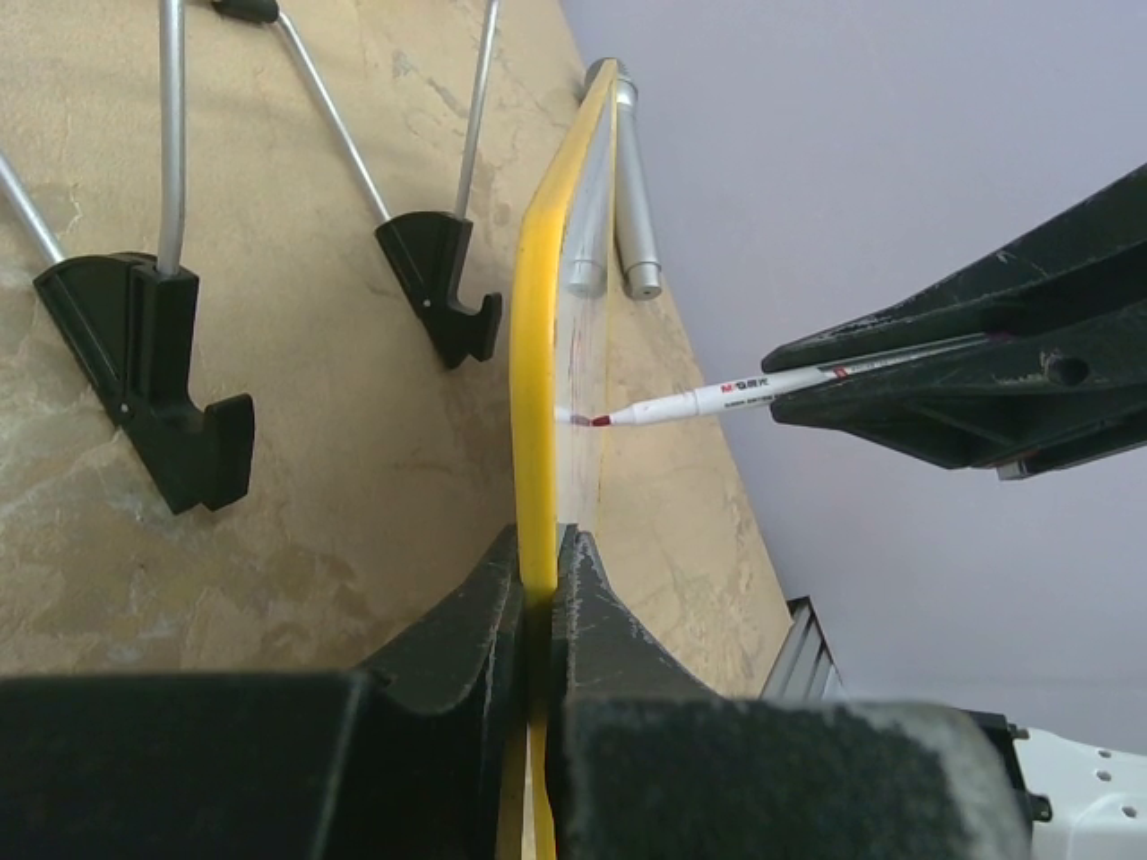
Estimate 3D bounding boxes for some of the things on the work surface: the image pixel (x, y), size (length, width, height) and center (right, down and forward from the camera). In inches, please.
black plastic hook stand: [129, 326]; [2.9, 0.5, 1.5]; [-4.3, -0.5, 7.3] in

